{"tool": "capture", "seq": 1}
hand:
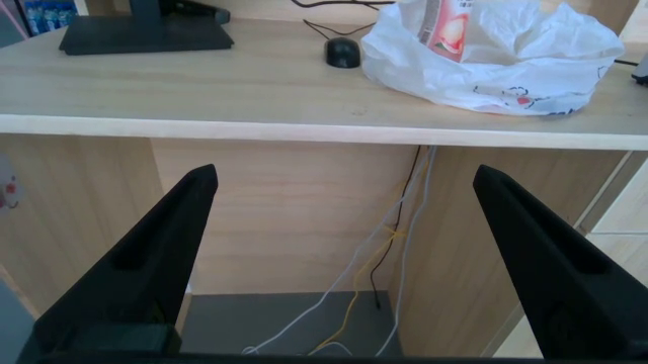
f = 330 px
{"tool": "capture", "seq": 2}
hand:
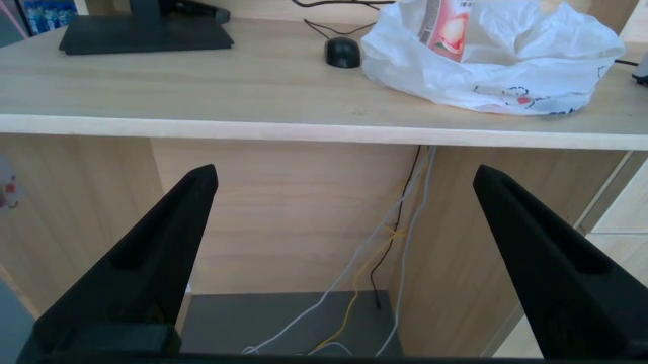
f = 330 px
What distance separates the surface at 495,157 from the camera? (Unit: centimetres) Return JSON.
{"answer_cm": 64.1}
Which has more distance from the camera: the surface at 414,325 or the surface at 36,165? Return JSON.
{"answer": "surface at 414,325"}
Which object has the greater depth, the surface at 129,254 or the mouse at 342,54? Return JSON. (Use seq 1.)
{"answer": "mouse at 342,54"}
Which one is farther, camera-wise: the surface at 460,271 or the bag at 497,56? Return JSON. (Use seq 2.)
{"answer": "surface at 460,271"}
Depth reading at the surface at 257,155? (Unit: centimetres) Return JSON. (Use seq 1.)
{"answer_cm": 88.5}
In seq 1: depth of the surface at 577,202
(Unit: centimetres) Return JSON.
{"answer_cm": 47.3}
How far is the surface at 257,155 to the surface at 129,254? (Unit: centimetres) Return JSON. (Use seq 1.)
{"answer_cm": 82.1}
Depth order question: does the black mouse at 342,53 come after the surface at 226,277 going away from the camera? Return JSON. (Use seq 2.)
{"answer": false}
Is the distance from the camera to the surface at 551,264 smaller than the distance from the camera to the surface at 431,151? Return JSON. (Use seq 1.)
{"answer": true}
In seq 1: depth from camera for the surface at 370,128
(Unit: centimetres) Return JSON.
{"answer_cm": 34.0}
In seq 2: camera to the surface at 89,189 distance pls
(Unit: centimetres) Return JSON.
{"answer_cm": 61.2}
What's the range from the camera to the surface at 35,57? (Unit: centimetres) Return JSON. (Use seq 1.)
{"answer_cm": 44.0}
